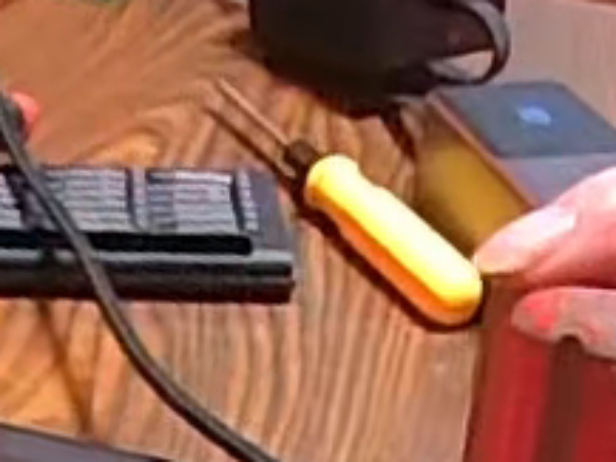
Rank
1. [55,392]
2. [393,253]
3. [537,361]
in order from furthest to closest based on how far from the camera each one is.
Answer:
[393,253], [55,392], [537,361]

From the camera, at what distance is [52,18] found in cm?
69.2

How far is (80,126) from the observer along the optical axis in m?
0.627

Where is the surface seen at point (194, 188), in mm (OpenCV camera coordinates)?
(-37, -14, 571)

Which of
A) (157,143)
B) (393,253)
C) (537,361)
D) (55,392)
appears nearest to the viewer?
(537,361)

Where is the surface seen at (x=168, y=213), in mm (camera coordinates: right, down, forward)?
(-44, -5, 557)

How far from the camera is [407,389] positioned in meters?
0.514

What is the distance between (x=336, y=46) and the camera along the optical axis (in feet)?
2.190

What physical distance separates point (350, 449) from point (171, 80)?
0.226m

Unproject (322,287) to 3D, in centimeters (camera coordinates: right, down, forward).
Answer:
(0.4, 1.8, 55.6)

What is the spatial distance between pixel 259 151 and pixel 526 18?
0.192 meters

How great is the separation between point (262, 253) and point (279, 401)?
0.063 m

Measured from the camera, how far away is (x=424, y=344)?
538mm

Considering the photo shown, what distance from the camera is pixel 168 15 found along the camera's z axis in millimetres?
728

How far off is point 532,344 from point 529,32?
1.909ft

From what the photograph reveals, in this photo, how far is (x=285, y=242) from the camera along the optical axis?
561 millimetres

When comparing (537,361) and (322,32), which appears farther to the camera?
(322,32)

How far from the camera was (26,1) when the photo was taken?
2.307 ft

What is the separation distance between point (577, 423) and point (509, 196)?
0.345 m

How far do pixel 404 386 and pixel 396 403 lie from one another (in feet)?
0.037

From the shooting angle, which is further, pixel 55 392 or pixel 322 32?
pixel 322 32

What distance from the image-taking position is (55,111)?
627mm

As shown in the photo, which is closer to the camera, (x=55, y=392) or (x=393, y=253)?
(x=55, y=392)
